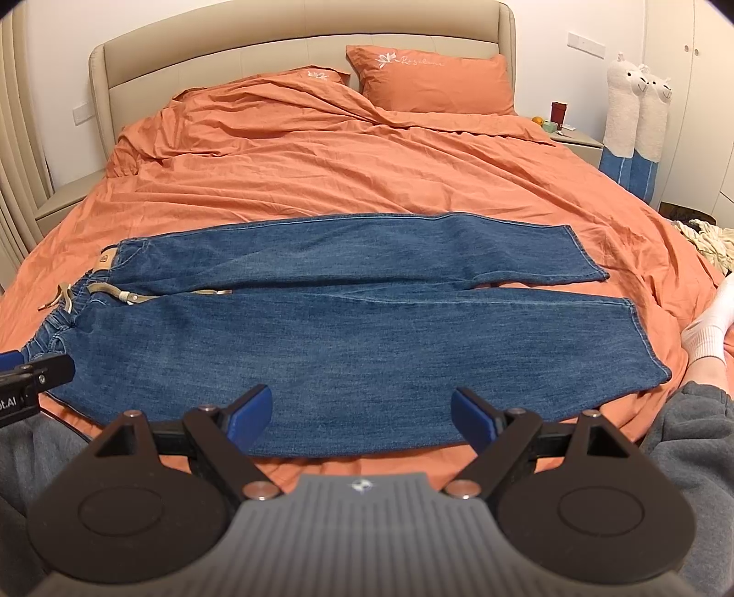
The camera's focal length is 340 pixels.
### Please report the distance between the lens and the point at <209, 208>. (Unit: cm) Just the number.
61.6

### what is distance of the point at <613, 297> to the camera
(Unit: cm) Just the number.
41.6

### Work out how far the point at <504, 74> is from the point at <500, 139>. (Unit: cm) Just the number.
51.6

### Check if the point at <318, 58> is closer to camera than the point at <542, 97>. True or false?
true

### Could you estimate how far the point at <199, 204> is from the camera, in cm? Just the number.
64.8

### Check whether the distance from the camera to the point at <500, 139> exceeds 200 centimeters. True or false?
false

